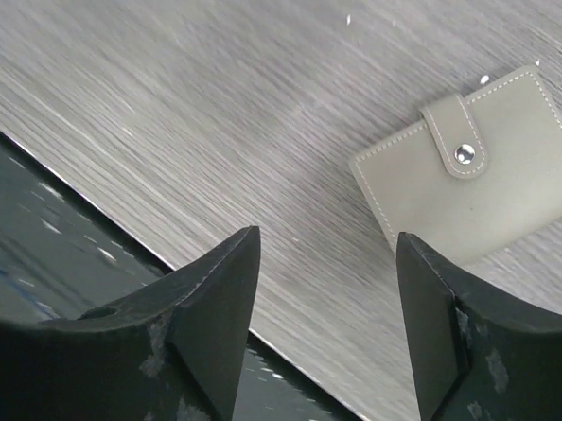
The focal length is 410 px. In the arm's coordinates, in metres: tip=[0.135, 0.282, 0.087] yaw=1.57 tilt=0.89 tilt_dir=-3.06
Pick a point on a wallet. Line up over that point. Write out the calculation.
Wallet: at (479, 174)
Going straight down, the gripper lands at: (340, 226)
Gap right in the picture: about 0.070 m
Gap up in the picture: about 0.028 m
Picture right, in the arm's axes = (cos(yaw), sin(yaw)) = (cos(1.57), sin(1.57)) = (0.001, 1.000)
Picture up, in the arm's axes = (-sin(yaw), cos(yaw)) = (-1.000, 0.001)
Move = gap right * picture right + gap up * picture up = 0.070 * (0.001, 1.000) + 0.028 * (-1.000, 0.001) = (-0.028, 0.070) m
Goal = tip + move = (0.135, 0.282) + (-0.028, 0.070) = (0.107, 0.352) m
Length of the move = sqrt((-0.028)^2 + 0.070^2) = 0.075 m
Already lined up (within 0.02 m)? 0.075 >= 0.02, so no
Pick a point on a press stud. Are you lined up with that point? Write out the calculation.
Press stud: at (465, 151)
Going straight down, the gripper lands at: (340, 226)
Gap right in the picture: about 0.063 m
Gap up in the picture: about 0.039 m
Picture right, in the arm's axes = (cos(yaw), sin(yaw)) = (cos(1.57), sin(1.57)) = (0.001, 1.000)
Picture up, in the arm's axes = (-sin(yaw), cos(yaw)) = (-1.000, 0.001)
Move = gap right * picture right + gap up * picture up = 0.063 * (0.001, 1.000) + 0.039 * (-1.000, 0.001) = (-0.039, 0.063) m
Goal = tip + move = (0.135, 0.282) + (-0.039, 0.063) = (0.096, 0.345) m
Length of the move = sqrt((-0.039)^2 + 0.063^2) = 0.074 m
Lined up (within 0.02 m)? 0.074 >= 0.02, so no
